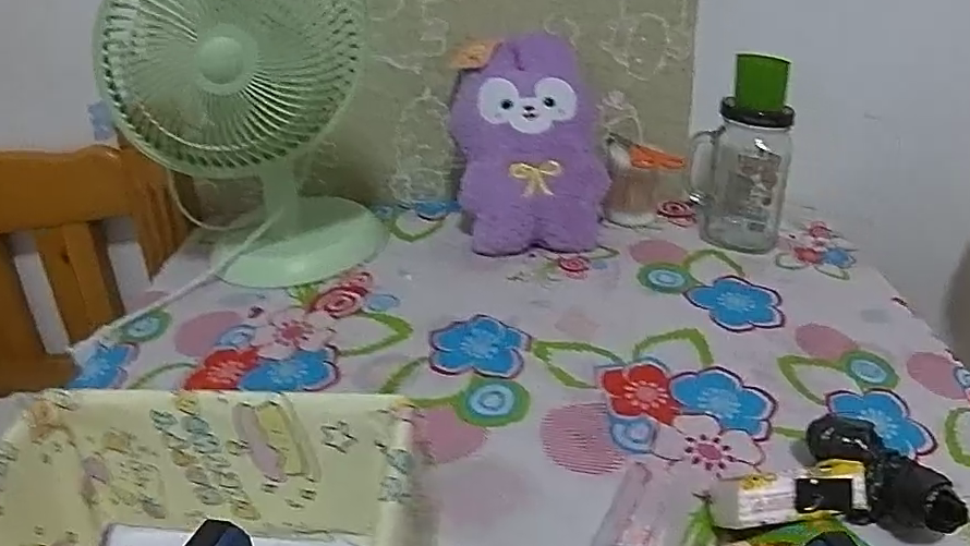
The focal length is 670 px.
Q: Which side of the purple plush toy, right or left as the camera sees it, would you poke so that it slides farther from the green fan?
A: left
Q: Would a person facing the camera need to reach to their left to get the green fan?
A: no
